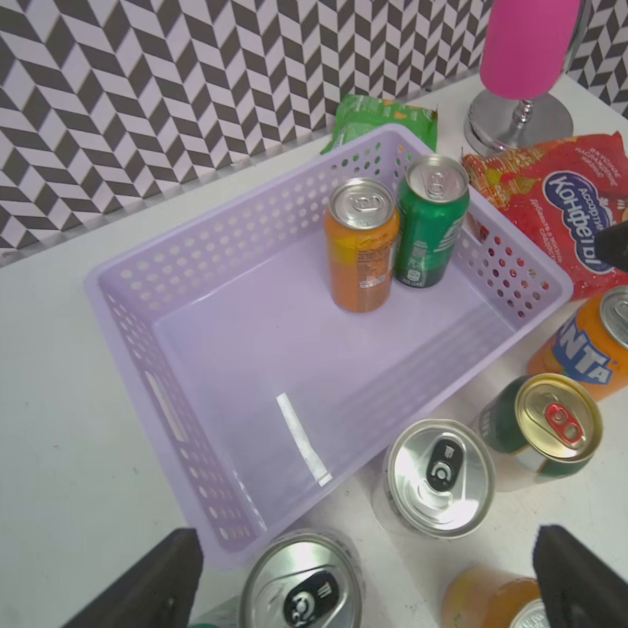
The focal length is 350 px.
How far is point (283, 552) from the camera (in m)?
0.169
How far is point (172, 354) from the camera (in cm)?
35.5
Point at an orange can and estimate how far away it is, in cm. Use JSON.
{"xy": [360, 216], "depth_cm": 29.2}
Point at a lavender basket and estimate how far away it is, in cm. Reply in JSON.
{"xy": [273, 387], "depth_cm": 34.5}
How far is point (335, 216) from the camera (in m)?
0.290
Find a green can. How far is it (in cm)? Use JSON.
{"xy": [538, 424], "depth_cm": 22.5}
